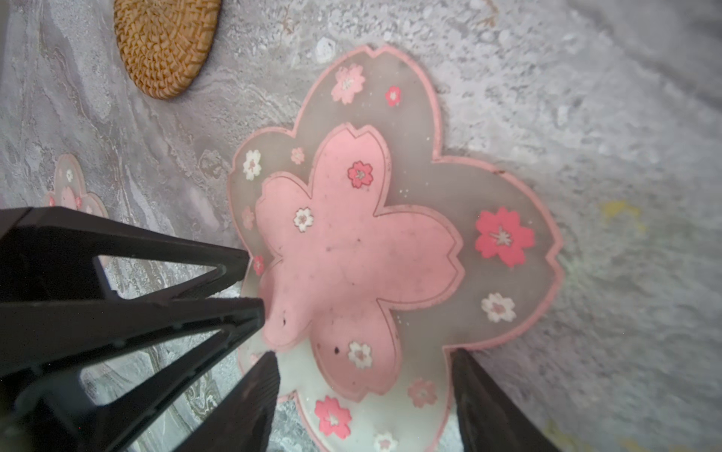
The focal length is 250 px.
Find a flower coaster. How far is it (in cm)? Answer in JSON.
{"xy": [402, 243], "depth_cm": 9.8}
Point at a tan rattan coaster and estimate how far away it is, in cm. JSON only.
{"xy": [164, 30], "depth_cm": 15.4}
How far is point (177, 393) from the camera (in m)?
0.099
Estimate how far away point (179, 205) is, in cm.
17.0
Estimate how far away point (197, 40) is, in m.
0.140
